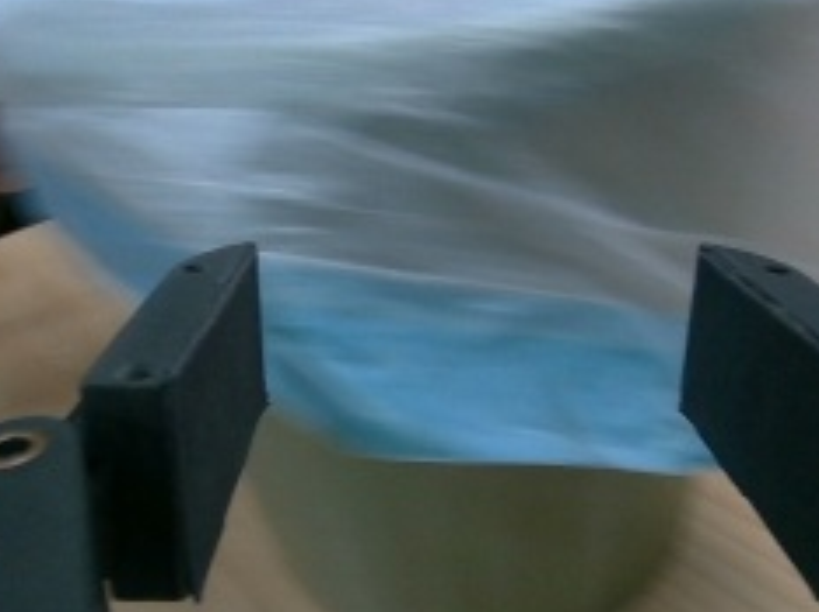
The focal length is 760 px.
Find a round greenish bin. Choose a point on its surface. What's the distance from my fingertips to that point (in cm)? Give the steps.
Where the fingertips would meet: pixel (468, 298), depth ≈ 11.2 cm
Round greenish bin: pixel (474, 554), depth ≈ 20.7 cm
Ahead = object depth − fingertip depth = 20.7 − 11.2 = 9.5 cm
Right of the fingertips ≈ 0.9 cm
Down from the fingertips ≈ 7.5 cm
Total distance = √(ahead² + right² + down²) = √(9.5² + 0.9² + 7.5²) = 12.1 cm
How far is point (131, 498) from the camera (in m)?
0.074
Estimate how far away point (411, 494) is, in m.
0.197
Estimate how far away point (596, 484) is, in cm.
20.4
